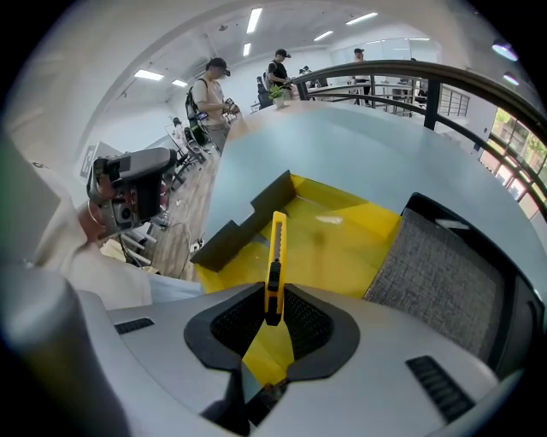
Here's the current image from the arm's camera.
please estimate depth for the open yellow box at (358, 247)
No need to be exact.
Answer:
about 13 cm
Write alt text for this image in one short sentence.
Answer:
A wide-angle view of a robotic gripper with a yellow cutter above a table, with people standing in the background.
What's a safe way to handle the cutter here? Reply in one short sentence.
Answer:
Keep the blade retracted and hold the cutter by its handle.
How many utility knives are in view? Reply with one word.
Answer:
One
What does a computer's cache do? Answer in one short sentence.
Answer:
It keeps frequently used data close at hand so that it can be fetched faster.
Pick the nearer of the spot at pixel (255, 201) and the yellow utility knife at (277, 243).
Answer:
the yellow utility knife at (277, 243)
